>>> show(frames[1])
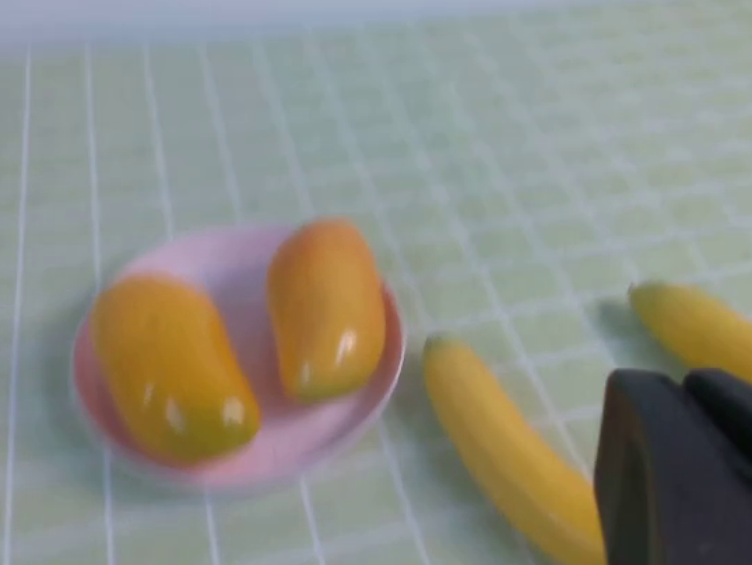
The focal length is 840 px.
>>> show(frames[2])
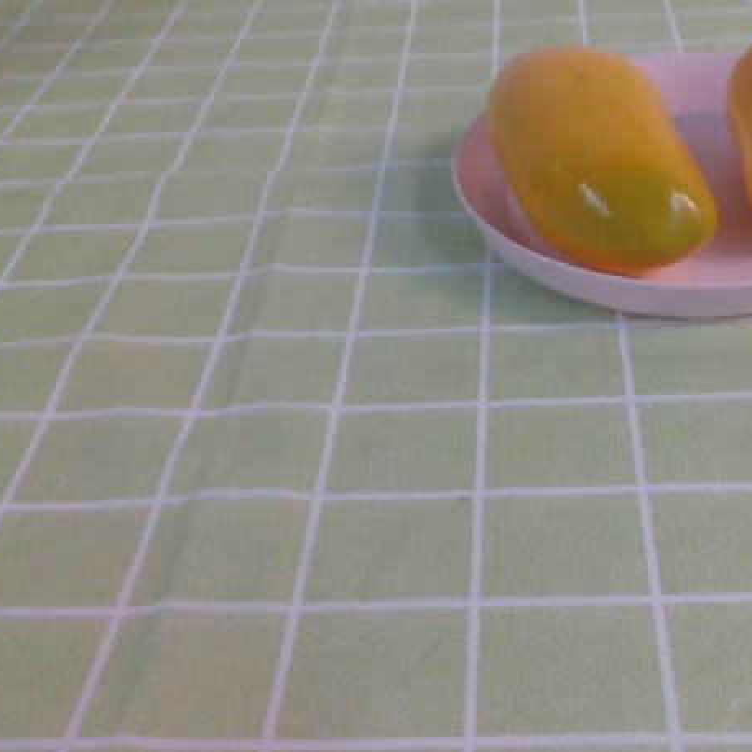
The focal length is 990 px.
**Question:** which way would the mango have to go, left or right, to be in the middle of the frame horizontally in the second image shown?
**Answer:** Left

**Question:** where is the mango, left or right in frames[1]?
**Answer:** Left

